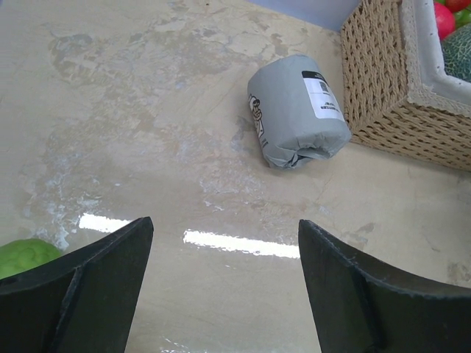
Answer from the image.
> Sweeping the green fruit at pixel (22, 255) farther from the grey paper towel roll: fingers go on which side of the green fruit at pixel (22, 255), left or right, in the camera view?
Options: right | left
right
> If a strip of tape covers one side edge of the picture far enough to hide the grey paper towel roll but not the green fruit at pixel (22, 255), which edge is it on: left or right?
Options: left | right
right
